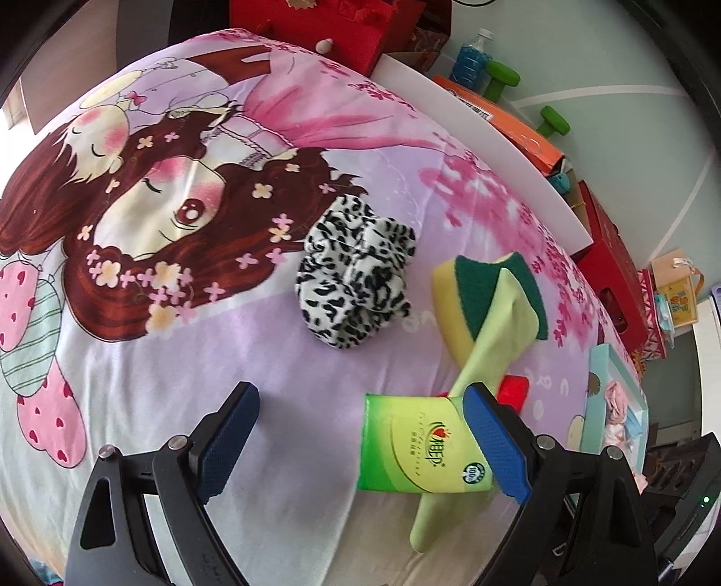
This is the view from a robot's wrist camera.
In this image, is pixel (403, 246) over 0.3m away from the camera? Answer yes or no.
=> no
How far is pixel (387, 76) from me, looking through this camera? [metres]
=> I'd estimate 0.278m.
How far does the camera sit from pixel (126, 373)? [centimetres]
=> Estimated at 9.8cm.
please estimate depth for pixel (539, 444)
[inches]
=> Looks like 2.6in.
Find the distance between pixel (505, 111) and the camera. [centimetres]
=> Around 28.3cm.
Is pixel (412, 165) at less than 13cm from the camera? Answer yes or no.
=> no
